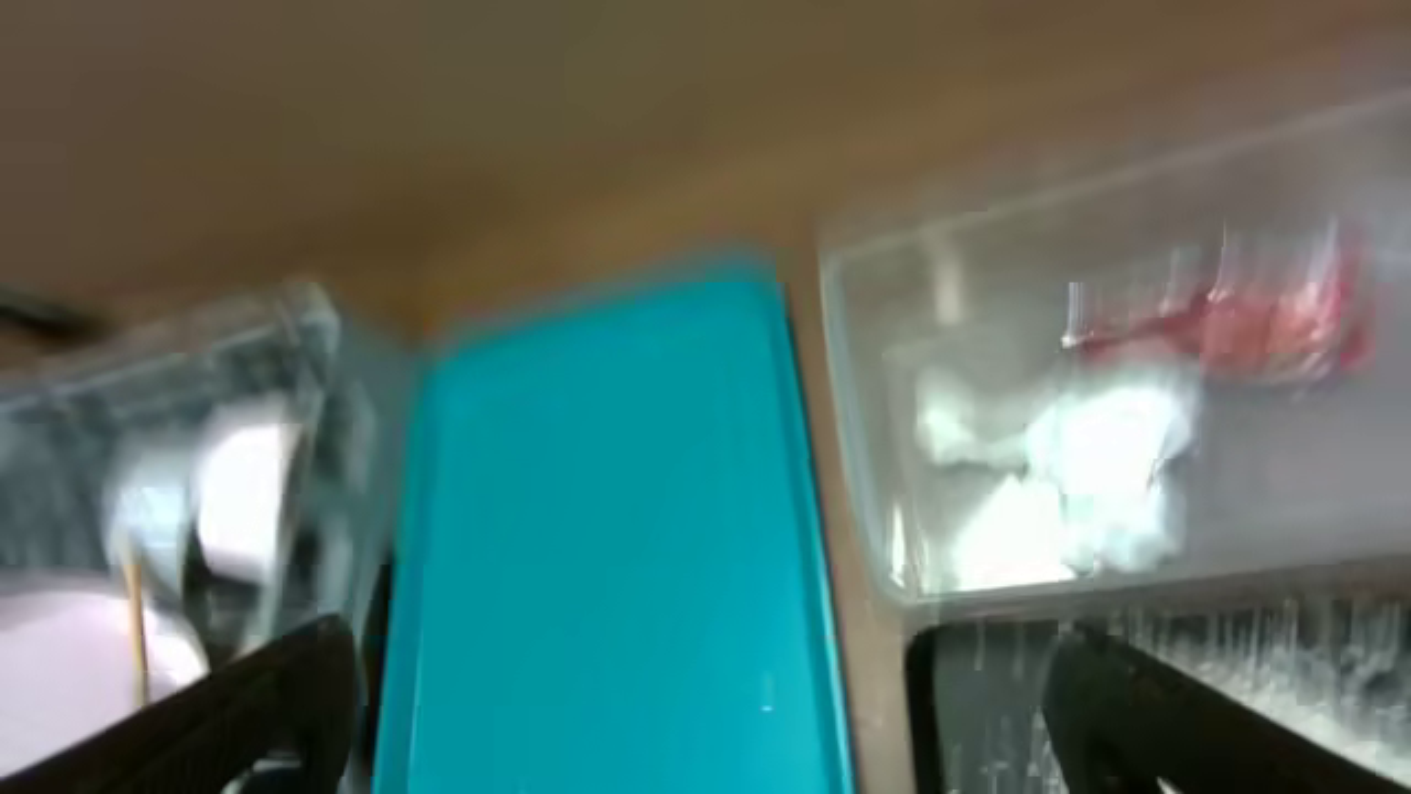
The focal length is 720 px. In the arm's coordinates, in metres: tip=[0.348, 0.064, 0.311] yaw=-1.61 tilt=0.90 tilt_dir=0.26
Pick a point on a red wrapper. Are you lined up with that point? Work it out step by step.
Red wrapper: pixel (1235, 320)
Spot straight below the gripper: (920, 697)
Offset right in the image: about 0.176 m
Offset up in the image: about 0.174 m
Image right, in the arm's axes = (cos(yaw), sin(yaw)) = (cos(-1.61), sin(-1.61)) = (-0.039, -0.999)
Image up, in the arm's axes = (-sin(yaw), cos(yaw)) = (0.999, -0.039)
Move = offset right * image right + offset up * image up = 0.176 * (-0.039, -0.999) + 0.174 * (0.999, -0.039) = (0.167, -0.183) m
Goal = tip + move = (0.348, 0.064) + (0.167, -0.183) = (0.515, -0.119) m
Distance to move = sqrt(0.167^2 + (-0.183)^2) = 0.248 m
Lined up (within 0.02 m)? 0.248 >= 0.02, so no
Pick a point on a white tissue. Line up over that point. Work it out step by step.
White tissue: pixel (1059, 464)
Spot straight below the gripper: (920, 697)
Offset right in the image: about 0.084 m
Offset up in the image: about 0.111 m
Image right, in the arm's axes = (cos(yaw), sin(yaw)) = (cos(-1.61), sin(-1.61)) = (-0.039, -0.999)
Image up, in the arm's axes = (-sin(yaw), cos(yaw)) = (0.999, -0.039)
Move = offset right * image right + offset up * image up = 0.084 * (-0.039, -0.999) + 0.111 * (0.999, -0.039) = (0.108, -0.088) m
Goal = tip + move = (0.348, 0.064) + (0.108, -0.088) = (0.456, -0.024) m
Distance to move = sqrt(0.108^2 + (-0.088)^2) = 0.139 m
Lined up already (within 0.02 m)? 0.139 >= 0.02, so no
